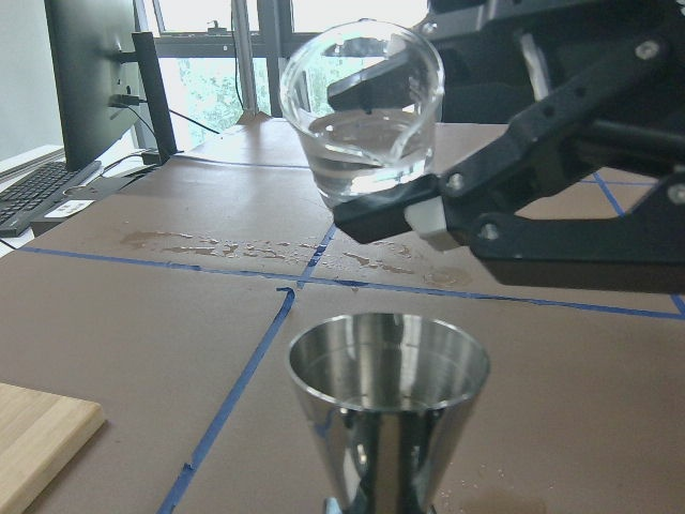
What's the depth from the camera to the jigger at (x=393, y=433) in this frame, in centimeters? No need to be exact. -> approximately 16 centimeters
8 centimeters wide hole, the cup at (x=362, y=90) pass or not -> yep
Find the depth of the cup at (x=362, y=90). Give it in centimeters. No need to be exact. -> approximately 16 centimeters
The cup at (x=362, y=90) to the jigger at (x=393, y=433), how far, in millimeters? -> approximately 111 millimeters
